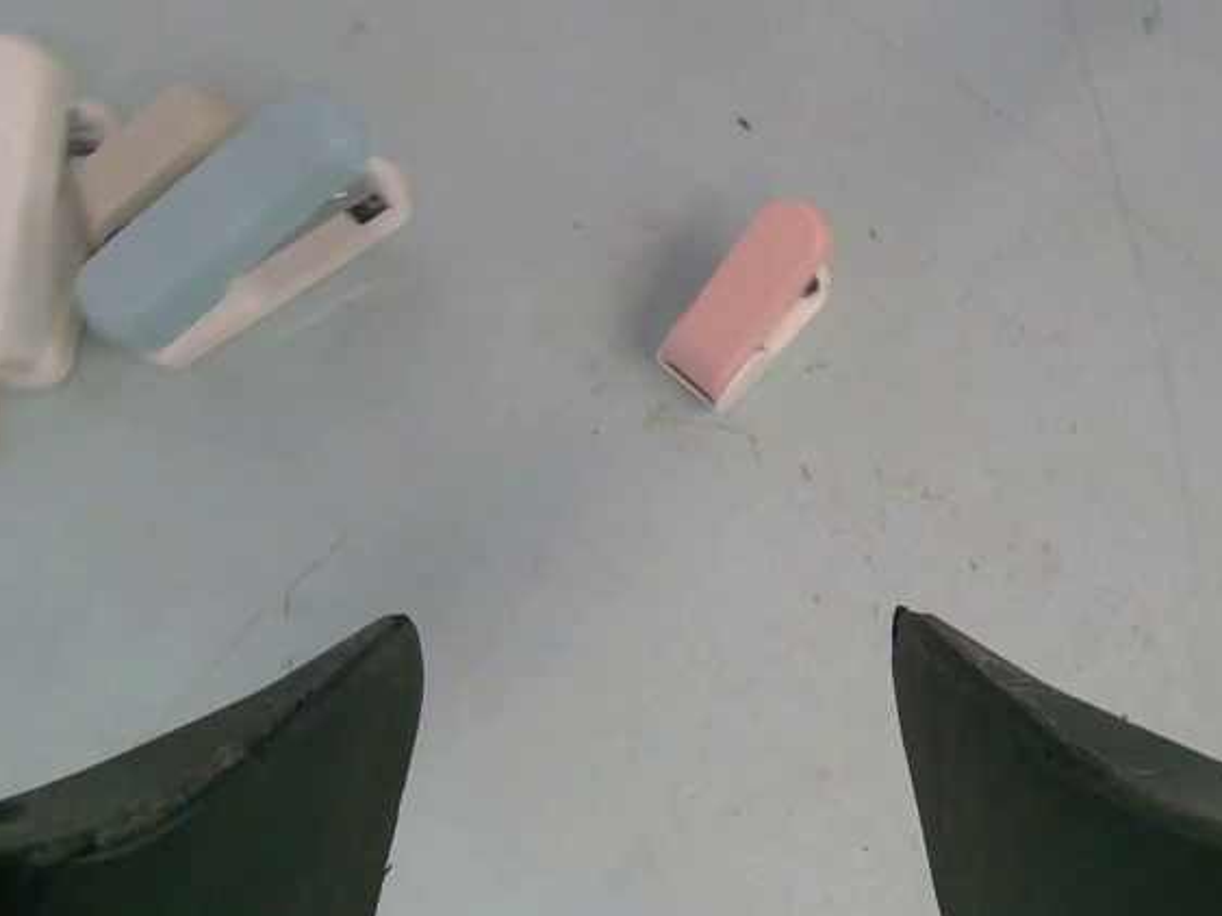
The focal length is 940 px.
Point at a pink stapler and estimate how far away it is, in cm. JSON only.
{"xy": [765, 291], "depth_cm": 27.6}
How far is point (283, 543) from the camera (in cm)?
30.9
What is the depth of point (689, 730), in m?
0.30
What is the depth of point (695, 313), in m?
0.29
